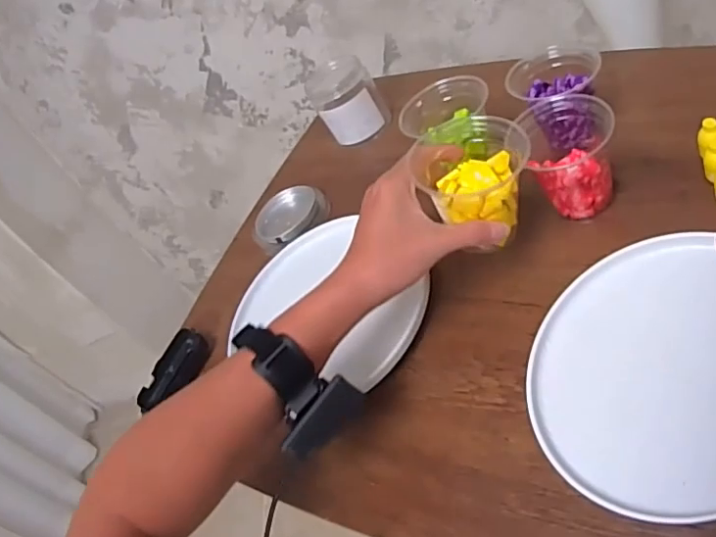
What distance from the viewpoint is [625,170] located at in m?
0.535

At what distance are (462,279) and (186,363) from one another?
33.8 cm

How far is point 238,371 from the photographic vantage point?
1.356ft

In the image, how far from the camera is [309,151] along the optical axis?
83.4cm

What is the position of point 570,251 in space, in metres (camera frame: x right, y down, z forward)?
(0.190, -0.015, 0.518)

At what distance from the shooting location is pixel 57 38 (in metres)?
1.358

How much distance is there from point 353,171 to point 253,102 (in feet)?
2.839

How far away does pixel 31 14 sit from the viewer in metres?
1.291

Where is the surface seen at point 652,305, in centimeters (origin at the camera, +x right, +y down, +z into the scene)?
(21.2, 2.9, 40.1)

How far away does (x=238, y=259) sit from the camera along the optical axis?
0.752m

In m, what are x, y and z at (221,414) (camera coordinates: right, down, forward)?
(-0.097, 0.099, 0.401)

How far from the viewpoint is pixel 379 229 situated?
17.82 inches

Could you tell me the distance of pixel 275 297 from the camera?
644 mm

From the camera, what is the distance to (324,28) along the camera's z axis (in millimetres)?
1369
